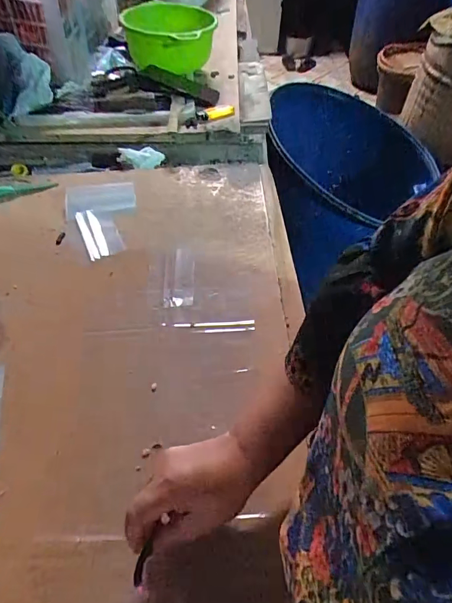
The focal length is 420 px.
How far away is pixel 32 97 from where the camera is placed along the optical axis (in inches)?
31.38

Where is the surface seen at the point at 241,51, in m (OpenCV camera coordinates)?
(0.047, -0.768, 1.276)

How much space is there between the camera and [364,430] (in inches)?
7.80

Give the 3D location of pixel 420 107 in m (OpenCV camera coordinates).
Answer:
(0.788, -0.785, 1.684)

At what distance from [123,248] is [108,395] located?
23.7cm

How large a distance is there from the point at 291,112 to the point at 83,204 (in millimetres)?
745

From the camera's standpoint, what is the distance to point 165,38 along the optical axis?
2.666 feet

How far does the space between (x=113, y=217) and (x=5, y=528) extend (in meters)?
0.449

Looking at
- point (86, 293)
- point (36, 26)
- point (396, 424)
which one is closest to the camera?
point (396, 424)

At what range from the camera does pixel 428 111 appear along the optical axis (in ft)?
5.481

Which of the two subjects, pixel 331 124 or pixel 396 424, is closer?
pixel 396 424

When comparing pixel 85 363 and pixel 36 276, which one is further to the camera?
pixel 36 276

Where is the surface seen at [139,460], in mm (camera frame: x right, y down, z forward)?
(-89, 162, 425)

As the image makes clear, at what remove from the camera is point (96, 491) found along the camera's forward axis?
0.408m

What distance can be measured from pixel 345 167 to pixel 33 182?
0.983m

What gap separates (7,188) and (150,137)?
278mm

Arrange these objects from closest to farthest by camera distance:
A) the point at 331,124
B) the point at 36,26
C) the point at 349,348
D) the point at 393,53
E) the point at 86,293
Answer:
the point at 349,348
the point at 86,293
the point at 36,26
the point at 331,124
the point at 393,53

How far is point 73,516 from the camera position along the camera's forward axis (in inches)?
15.40

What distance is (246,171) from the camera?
0.747 metres

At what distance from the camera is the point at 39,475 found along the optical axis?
420mm

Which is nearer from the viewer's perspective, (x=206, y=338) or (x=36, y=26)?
(x=206, y=338)

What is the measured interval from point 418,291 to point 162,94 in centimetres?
78.2

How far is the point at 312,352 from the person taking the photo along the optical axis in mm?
338
